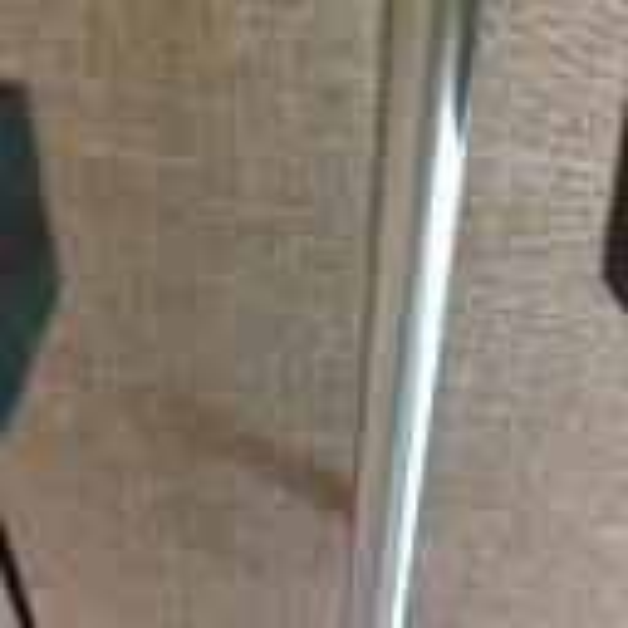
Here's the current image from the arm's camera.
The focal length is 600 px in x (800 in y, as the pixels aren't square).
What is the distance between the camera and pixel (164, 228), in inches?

About 5.0 inches

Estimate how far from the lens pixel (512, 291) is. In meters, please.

About 0.126 meters

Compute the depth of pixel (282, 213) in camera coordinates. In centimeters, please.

About 12.4 centimeters

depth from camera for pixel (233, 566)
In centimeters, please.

About 17.2 centimeters

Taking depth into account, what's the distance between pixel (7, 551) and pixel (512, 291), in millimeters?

About 149 millimeters

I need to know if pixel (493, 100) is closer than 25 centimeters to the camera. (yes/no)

Yes

